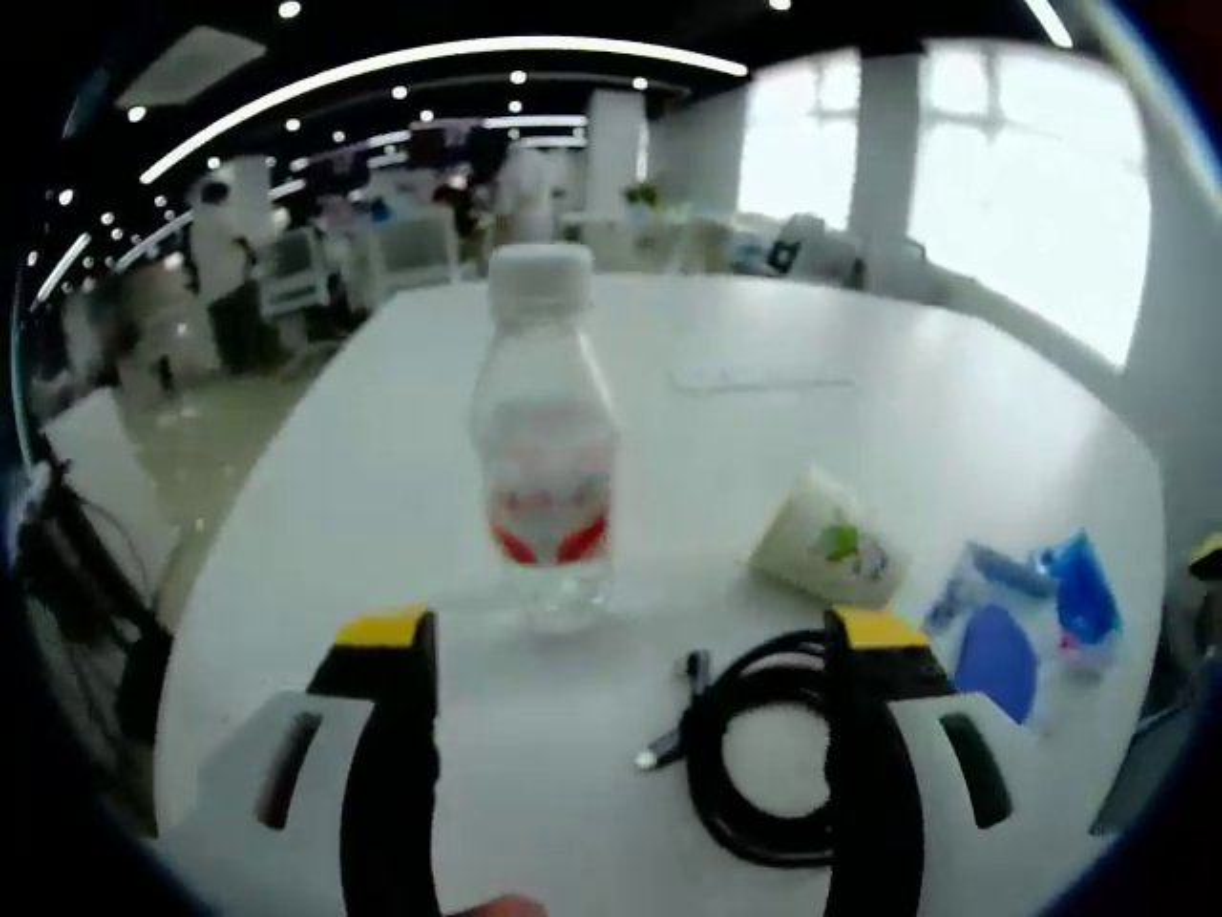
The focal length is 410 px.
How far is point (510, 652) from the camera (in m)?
0.180
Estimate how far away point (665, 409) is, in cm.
38.2
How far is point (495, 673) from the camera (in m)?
0.169
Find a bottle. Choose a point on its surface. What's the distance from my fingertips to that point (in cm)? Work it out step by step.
Where the fingertips would meet: pixel (617, 605), depth ≈ 12.4 cm
Bottle: pixel (545, 434), depth ≈ 12.6 cm
Ahead = object depth - fingertip depth = 12.6 - 12.4 = 0.2 cm
Right of the fingertips ≈ -2.3 cm
Down from the fingertips ≈ -5.5 cm
Straight-line distance = √(ahead² + right² + down²) = √(0.2² + (-2.3)² + (-5.5)²) = 6.0 cm
